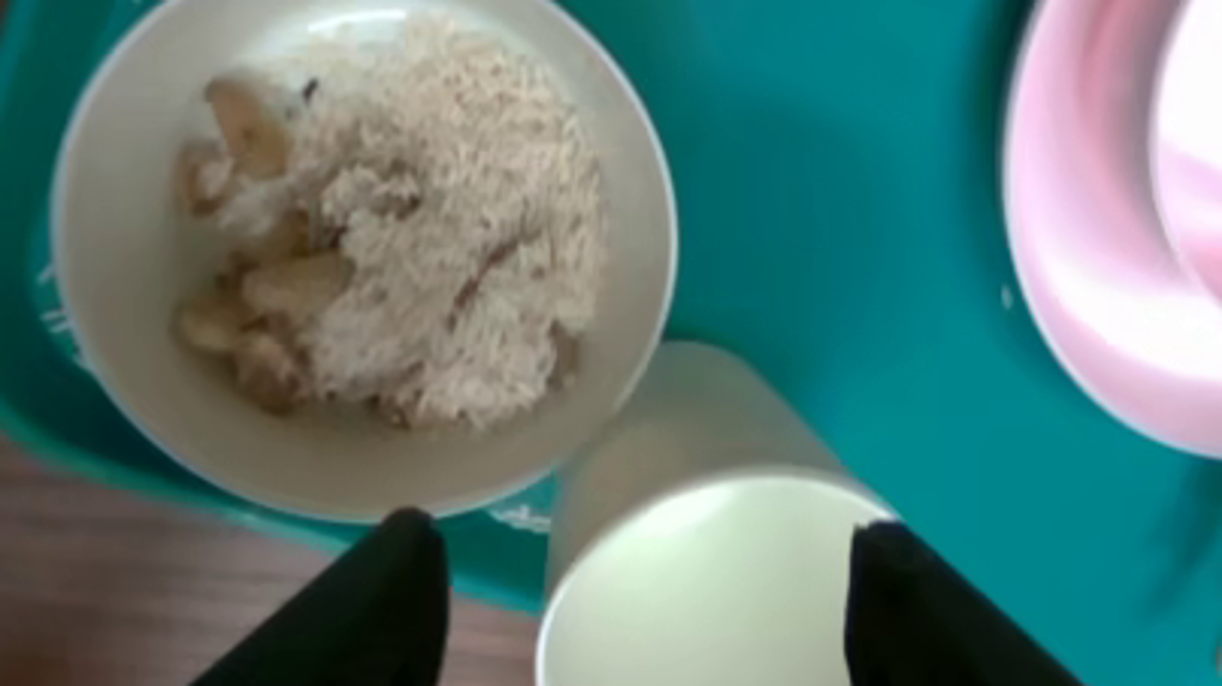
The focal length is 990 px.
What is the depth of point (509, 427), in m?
0.222
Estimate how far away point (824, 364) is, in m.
0.267
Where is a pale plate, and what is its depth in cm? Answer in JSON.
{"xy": [1169, 361], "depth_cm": 27.8}
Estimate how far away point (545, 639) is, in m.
0.177
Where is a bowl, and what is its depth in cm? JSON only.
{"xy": [322, 466], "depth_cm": 21.4}
